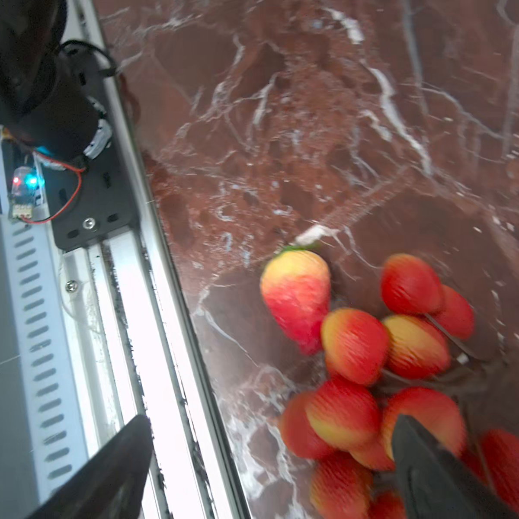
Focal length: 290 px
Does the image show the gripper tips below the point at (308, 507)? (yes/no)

no

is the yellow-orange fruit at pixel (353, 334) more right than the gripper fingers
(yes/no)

yes

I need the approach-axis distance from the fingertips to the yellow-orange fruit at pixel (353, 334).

64 millimetres

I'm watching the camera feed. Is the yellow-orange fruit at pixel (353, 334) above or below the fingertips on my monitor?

above

